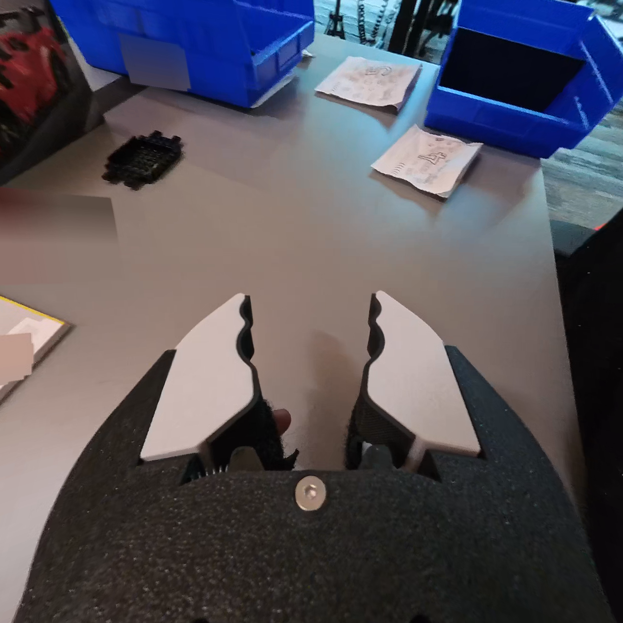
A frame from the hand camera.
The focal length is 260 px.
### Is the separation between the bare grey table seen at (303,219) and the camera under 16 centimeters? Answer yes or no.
no

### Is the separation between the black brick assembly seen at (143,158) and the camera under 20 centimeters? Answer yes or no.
no

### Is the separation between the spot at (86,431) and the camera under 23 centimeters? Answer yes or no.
yes

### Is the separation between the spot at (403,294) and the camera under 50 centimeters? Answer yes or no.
yes

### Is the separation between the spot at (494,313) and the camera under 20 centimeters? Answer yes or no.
no

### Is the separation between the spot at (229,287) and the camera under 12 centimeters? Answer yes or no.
no

